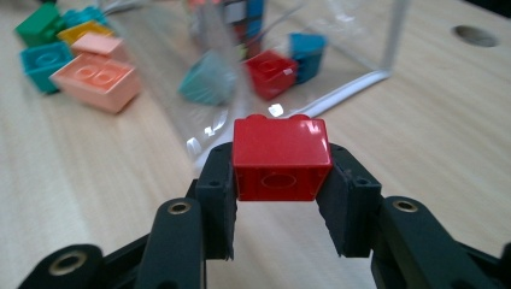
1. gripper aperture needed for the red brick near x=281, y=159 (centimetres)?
3.1 cm
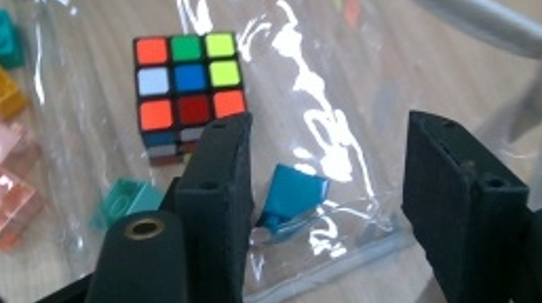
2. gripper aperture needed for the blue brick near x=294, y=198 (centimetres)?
2.6 cm
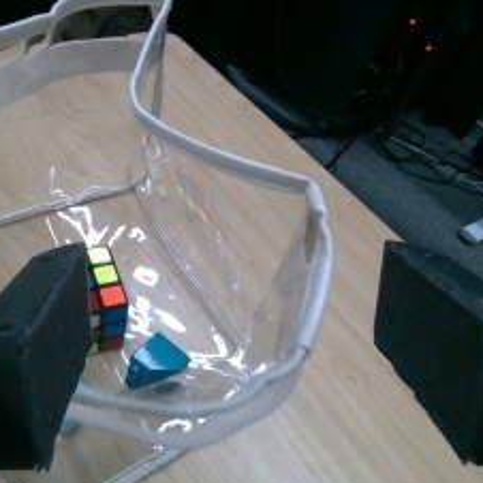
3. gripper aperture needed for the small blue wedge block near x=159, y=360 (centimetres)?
2.8 cm
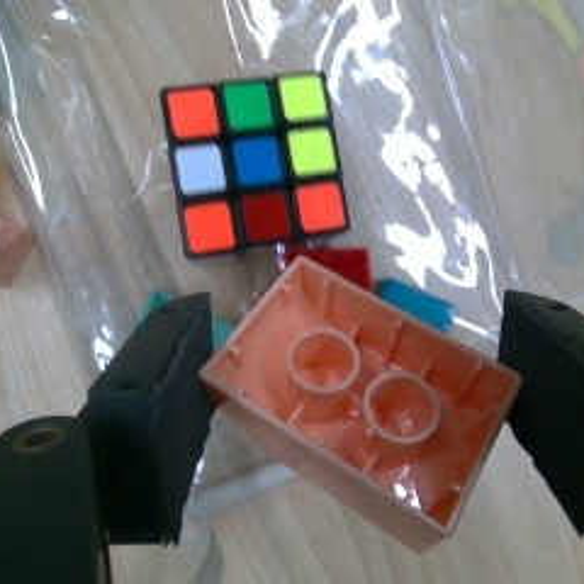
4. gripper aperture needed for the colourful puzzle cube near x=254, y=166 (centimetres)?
5.3 cm
